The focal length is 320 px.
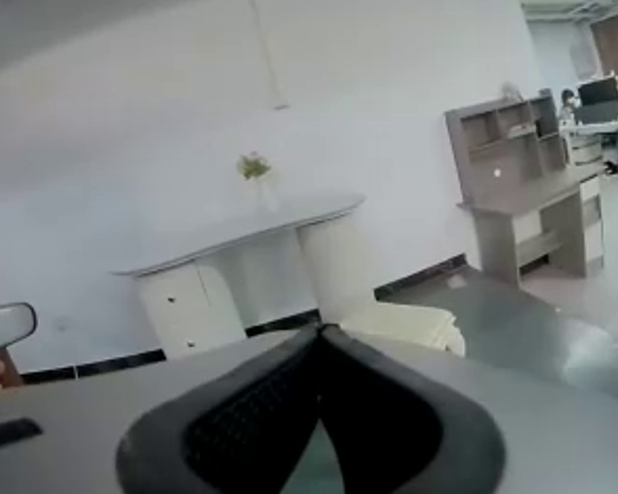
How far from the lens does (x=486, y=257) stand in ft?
6.20

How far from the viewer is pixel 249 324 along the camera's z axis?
1890 millimetres

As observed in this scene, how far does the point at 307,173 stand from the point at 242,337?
91.5cm

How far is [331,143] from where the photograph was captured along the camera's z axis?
1.71 meters

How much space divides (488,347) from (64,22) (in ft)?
9.20

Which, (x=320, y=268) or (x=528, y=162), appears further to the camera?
(x=528, y=162)

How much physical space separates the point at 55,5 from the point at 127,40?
1.967 feet

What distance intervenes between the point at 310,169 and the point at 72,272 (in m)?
1.53

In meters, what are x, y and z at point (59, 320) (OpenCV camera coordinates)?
(-1.529, 0.525, 1.745)

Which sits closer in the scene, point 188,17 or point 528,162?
point 188,17

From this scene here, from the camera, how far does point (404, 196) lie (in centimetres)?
184.2

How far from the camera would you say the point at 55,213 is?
5.226 feet

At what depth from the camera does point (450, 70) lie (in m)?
1.69

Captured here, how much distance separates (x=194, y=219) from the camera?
1.71 m

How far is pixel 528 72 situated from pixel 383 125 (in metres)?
1.27

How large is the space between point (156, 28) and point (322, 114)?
108.7 cm

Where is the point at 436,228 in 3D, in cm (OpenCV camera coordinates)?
(79.8, -9.9, 192.1)

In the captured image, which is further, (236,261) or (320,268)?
(236,261)

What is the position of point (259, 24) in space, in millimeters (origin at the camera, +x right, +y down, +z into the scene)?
(-297, -1230, 1483)

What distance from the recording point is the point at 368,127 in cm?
171.0

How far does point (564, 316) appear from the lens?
1.21 meters
